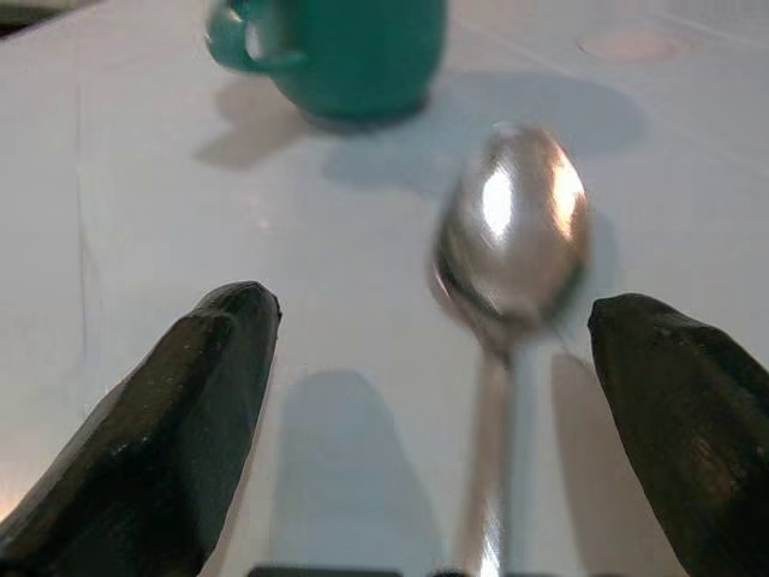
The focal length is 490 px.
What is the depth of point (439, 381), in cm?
11.1
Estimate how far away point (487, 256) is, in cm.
12.2
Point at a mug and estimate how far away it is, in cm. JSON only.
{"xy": [353, 60], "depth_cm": 17.6}
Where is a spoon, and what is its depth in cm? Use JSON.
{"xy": [511, 247], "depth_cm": 12.1}
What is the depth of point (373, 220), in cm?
15.0
